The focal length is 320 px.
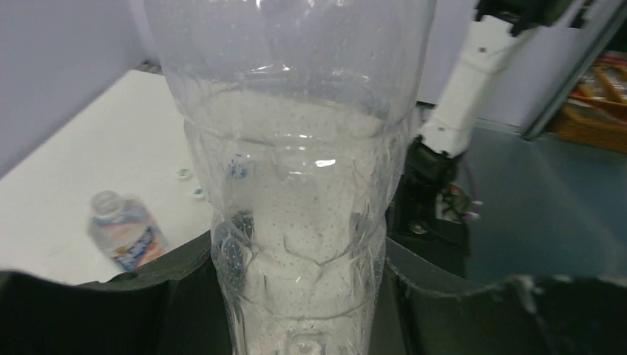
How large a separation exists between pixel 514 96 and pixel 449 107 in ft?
1.300

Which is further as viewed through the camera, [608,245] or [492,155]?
[492,155]

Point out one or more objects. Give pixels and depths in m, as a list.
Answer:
- cap (108, 203): 0.357 m

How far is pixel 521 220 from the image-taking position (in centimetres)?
60.0

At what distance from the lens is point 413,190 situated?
0.582 m

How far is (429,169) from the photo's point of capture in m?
0.509

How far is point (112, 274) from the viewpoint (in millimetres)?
493

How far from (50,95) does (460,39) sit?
87.6 cm

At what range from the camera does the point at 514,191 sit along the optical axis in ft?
2.119

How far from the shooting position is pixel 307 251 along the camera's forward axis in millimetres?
71

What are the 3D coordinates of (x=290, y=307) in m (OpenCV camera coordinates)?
(-0.005, 0.028, 0.072)

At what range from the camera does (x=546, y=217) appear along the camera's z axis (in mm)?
606

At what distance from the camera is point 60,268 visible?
0.494 metres

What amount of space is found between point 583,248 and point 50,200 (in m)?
0.968

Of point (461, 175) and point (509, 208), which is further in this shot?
point (461, 175)

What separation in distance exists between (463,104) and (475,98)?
0.67 inches

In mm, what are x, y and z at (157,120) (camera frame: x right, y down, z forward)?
(-355, -141, 731)

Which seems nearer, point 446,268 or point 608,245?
point 446,268
